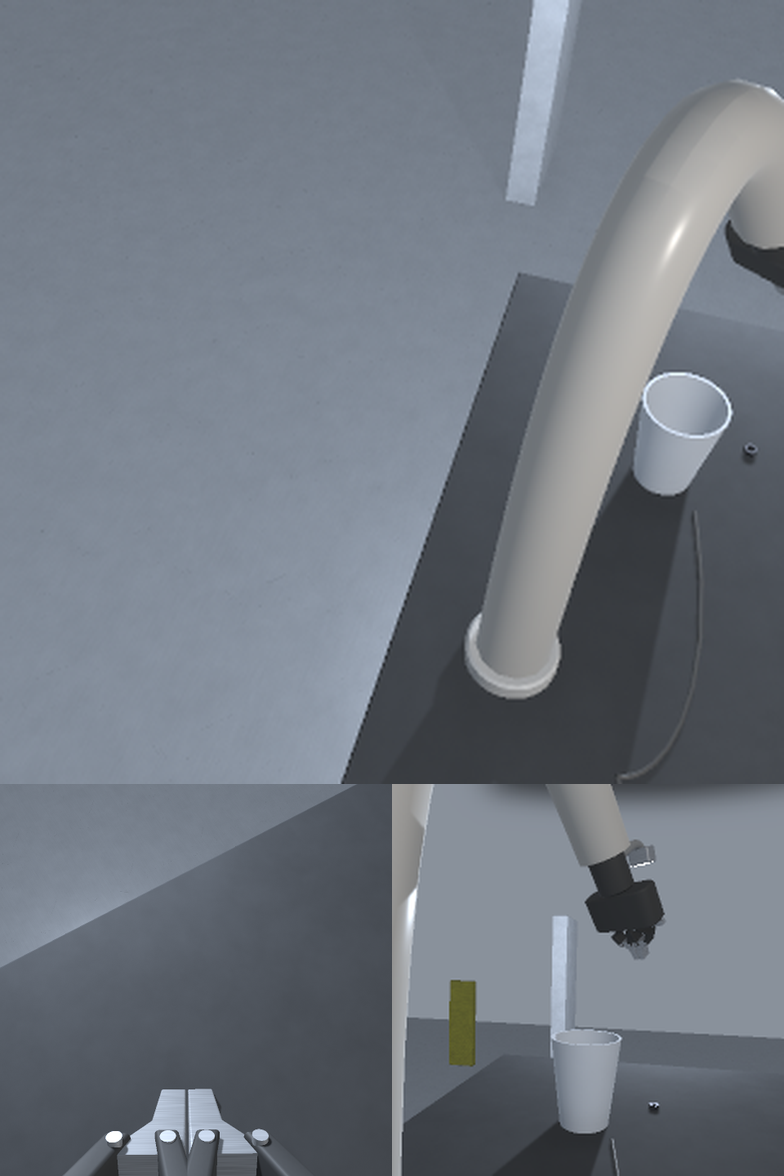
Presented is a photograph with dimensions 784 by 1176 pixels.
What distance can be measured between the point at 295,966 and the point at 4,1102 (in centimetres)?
32.0

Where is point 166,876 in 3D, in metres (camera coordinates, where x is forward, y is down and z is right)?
(1.278, -0.378, -0.109)

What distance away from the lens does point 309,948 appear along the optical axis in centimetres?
39.2

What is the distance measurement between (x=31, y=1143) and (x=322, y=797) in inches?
62.55

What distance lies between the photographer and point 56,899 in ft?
3.983

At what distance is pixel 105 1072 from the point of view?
0.336m

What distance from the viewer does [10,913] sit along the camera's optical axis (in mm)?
1185

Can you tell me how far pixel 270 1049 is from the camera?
0.357 meters

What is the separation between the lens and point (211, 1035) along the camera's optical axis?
356mm

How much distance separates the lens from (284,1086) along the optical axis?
348 millimetres

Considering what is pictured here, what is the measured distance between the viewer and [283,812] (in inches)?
55.31

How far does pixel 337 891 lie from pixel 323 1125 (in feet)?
0.852

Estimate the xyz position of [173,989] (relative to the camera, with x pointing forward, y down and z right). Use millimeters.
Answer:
(365, 10, -24)

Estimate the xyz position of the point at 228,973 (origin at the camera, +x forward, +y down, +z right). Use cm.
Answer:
(37.6, -0.7, 3.5)

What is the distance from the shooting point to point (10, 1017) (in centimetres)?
34.2
